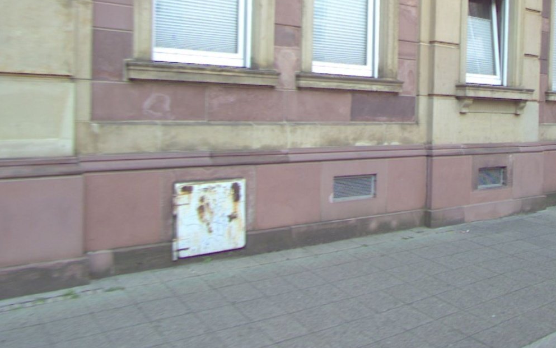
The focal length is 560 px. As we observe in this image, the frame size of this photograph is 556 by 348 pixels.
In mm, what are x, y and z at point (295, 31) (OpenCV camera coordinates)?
(175, -1360, 5413)

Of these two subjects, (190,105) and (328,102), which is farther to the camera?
(328,102)

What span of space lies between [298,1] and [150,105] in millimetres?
1792

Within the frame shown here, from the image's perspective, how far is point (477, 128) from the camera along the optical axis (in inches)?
268

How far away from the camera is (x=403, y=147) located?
6.23 metres

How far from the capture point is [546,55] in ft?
25.5

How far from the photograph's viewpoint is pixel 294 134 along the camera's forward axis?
5.46 metres

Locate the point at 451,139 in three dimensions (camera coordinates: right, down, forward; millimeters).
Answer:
(2089, -391, 6559)

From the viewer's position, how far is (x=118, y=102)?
180 inches

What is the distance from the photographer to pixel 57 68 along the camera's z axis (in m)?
4.16

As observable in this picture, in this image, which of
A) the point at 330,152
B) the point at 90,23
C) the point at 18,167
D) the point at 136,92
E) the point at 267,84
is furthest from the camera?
the point at 330,152

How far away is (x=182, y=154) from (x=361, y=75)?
215 centimetres

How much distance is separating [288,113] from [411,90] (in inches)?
69.2

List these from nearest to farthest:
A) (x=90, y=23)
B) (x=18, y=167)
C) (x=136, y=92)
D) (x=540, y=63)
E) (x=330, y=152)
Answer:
(x=18, y=167) → (x=90, y=23) → (x=136, y=92) → (x=330, y=152) → (x=540, y=63)

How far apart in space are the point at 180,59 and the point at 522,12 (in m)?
4.82

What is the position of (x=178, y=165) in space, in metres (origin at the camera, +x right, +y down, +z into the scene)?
(-0.84, -0.08, 4.83)

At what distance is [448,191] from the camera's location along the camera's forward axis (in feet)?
21.4

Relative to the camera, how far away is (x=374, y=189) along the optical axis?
6.11 metres

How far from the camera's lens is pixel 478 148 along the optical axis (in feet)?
22.1

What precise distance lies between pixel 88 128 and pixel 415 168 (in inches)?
141

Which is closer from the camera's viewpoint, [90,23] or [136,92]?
[90,23]

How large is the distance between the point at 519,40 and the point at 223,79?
4391 millimetres

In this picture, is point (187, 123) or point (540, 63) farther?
point (540, 63)
